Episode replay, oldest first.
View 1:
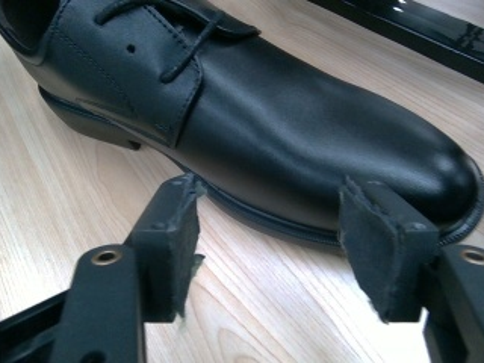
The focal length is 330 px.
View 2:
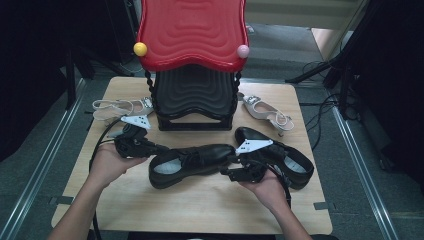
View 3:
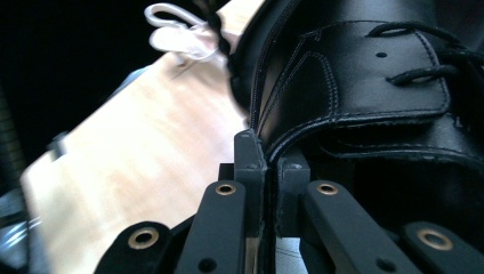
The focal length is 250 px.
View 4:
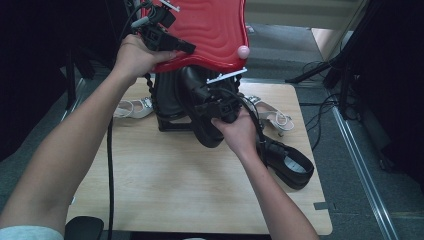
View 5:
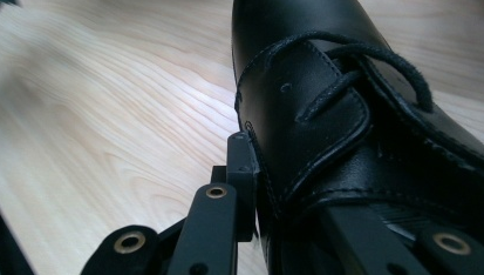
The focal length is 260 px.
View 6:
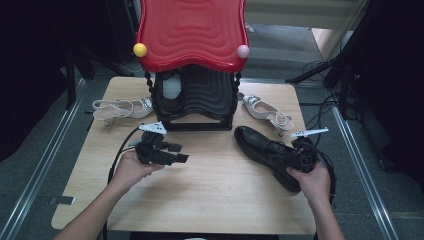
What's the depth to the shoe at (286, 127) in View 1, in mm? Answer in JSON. {"answer_mm": 147}
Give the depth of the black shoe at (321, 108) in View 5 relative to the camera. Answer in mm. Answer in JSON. {"answer_mm": 76}
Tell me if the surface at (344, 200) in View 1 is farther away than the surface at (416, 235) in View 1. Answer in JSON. {"answer": true}
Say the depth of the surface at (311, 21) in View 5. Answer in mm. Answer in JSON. {"answer_mm": 97}
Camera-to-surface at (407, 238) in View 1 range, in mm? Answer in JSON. {"answer_mm": 70}
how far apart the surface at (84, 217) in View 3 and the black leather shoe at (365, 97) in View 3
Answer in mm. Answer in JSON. {"answer_mm": 409}
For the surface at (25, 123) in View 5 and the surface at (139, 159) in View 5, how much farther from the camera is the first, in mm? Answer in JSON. {"answer_mm": 86}
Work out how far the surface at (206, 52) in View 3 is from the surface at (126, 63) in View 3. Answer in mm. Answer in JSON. {"answer_mm": 775}
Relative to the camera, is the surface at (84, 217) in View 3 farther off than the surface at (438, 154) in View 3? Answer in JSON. {"answer": true}
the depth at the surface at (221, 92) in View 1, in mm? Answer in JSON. {"answer_mm": 154}
